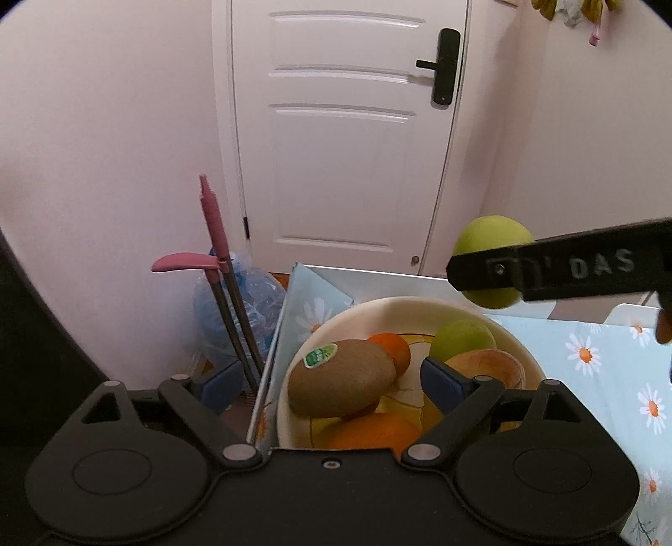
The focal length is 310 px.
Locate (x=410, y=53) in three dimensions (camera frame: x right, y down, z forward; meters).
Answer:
(0.250, -0.750, 0.754)

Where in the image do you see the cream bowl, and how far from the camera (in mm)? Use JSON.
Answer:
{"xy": [370, 307], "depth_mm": 249}

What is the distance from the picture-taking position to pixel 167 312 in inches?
32.77

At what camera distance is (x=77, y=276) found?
1.517ft

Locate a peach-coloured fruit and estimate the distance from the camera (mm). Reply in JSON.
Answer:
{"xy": [492, 366], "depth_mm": 150}

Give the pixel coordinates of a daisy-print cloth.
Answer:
(609,378)

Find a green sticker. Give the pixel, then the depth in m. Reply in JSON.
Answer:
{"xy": [321, 356], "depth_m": 0.179}

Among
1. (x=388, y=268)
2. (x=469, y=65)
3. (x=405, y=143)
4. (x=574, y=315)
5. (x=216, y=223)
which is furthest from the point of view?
(x=388, y=268)

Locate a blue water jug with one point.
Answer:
(248, 303)

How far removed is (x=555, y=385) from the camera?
0.264 ft

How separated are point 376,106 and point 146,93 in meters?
0.71

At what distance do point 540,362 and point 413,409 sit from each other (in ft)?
0.48

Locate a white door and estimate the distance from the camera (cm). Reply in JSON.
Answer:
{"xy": [345, 126], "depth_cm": 96.0}

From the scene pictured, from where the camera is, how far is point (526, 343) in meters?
0.26

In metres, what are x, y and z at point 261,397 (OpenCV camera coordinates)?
(-0.043, 0.065, 0.180)

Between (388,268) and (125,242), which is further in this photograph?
(388,268)

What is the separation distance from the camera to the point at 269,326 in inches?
31.64

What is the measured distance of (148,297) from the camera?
2.395ft

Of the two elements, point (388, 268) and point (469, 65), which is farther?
point (388, 268)

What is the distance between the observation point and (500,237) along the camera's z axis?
0.14 m

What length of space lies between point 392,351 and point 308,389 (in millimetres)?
74

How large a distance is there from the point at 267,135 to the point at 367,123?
1.161ft

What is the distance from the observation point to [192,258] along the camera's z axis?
400mm
